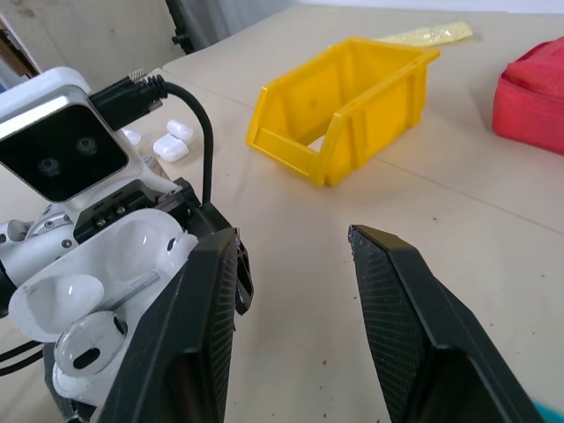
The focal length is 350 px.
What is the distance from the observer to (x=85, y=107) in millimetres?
139

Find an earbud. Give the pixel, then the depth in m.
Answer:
(85, 351), 0.102 m

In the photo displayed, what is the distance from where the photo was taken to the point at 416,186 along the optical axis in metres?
0.34

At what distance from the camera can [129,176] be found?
16.8 centimetres

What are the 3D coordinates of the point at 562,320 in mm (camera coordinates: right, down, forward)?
(181, 69, 218)

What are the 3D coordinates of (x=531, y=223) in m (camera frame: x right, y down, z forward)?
(0.204, 0.010, 0.276)

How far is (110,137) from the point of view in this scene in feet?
0.50

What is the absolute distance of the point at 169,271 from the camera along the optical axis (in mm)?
117

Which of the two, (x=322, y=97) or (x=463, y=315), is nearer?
(x=463, y=315)

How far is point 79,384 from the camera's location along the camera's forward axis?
102 millimetres

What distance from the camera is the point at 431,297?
64 mm

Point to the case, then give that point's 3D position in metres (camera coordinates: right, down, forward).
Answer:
(107, 299), at (-0.056, 0.029, 0.112)

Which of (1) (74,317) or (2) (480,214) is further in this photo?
(2) (480,214)

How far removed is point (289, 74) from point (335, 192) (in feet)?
0.50

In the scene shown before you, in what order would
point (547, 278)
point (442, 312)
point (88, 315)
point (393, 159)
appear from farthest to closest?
point (393, 159)
point (547, 278)
point (88, 315)
point (442, 312)

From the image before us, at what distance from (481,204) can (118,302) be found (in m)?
0.30

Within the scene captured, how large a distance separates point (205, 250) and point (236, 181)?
33.9 centimetres

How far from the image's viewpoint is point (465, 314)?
0.06 m

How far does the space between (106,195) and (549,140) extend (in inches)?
14.88
